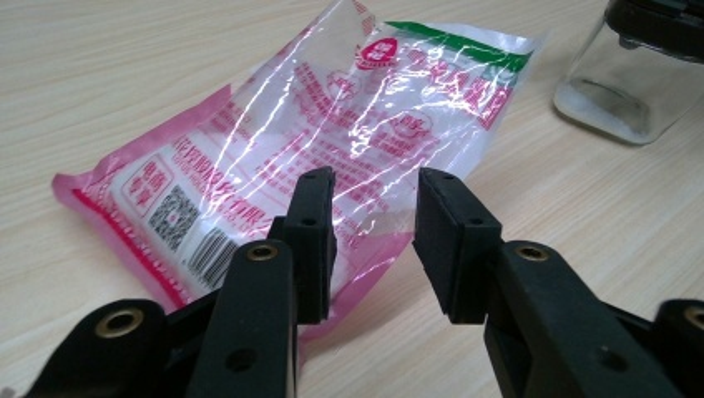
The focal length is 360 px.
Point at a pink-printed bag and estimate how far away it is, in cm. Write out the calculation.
Pixel: (374, 101)
Edges: (144, 283), (532, 41)
Size in pixels = √((532 - 144)² + (283 - 41)²) = 457 px
Actual size ≈ 22.3 cm
Depth = focal length · actual size / size in pixels = 360 · 22.3 / 457 = 17.6 cm
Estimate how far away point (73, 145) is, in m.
0.213
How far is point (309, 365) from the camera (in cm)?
15.3
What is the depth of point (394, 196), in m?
0.157
